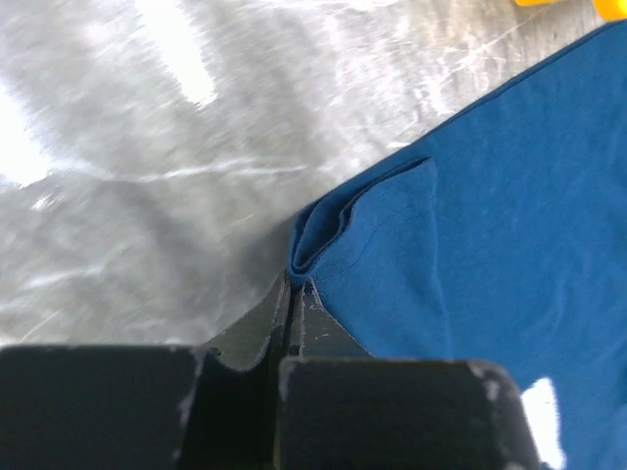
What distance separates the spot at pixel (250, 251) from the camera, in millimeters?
~184 millimeters
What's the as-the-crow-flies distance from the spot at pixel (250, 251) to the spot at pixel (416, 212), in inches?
~3.9 inches
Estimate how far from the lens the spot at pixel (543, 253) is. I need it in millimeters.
~288 millimeters
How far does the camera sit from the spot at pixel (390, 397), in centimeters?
~3.1 centimeters
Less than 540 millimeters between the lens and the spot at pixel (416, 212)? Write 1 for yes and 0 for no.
1
